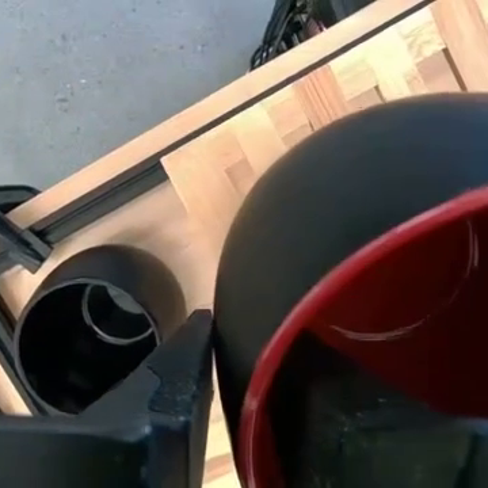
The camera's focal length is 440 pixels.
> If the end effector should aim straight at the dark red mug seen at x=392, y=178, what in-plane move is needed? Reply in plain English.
2.4 centimeters to the right and 4.1 centimeters up in the gripper's frame.
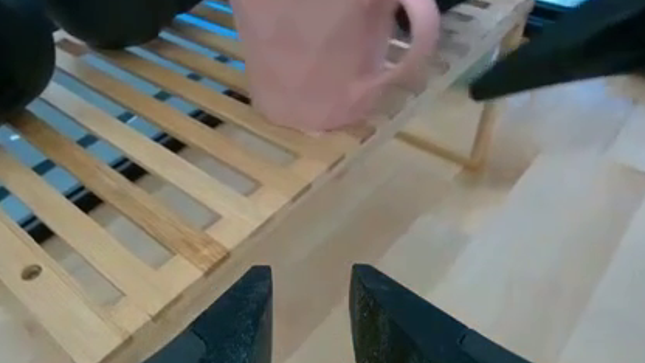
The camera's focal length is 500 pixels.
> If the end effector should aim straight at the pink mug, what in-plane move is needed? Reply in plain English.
1.2 centimeters to the right and 5.6 centimeters up in the gripper's frame.
